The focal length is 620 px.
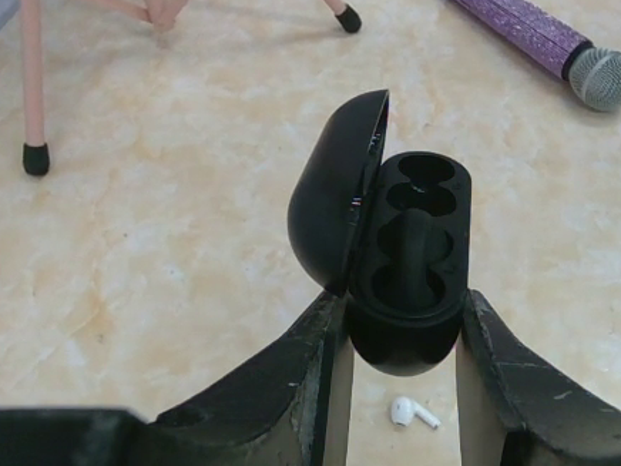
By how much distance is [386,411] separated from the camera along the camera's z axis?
15.19 inches

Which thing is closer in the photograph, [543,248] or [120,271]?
[543,248]

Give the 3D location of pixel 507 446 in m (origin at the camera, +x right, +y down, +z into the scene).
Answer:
(0.021, 0.023, 0.063)

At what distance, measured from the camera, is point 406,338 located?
0.376 feet

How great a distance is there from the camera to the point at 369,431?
0.38m

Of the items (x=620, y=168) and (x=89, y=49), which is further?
(x=89, y=49)

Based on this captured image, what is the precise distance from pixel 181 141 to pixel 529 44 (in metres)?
0.32

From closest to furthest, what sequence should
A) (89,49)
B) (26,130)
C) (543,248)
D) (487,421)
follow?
(487,421) → (543,248) → (26,130) → (89,49)

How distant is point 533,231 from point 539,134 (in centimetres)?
10.5

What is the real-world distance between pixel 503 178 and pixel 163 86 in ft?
1.08

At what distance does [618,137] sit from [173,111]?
0.39m

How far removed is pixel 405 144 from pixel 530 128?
11.1 cm

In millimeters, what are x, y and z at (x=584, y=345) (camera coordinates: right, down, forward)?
(183, 76, 391)

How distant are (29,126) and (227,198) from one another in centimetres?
16.8

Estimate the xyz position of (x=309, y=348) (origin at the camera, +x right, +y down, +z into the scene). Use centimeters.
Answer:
(0.0, 1.9, 10.3)

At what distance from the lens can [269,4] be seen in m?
0.66

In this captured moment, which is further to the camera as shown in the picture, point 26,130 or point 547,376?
point 26,130

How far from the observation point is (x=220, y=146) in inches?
21.41

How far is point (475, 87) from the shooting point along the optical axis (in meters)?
0.55

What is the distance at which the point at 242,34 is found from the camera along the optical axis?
0.63 metres

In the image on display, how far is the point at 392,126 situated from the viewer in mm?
532

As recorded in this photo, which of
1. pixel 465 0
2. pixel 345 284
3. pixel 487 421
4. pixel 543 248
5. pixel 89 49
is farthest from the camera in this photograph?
pixel 89 49

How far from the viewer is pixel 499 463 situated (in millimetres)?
67
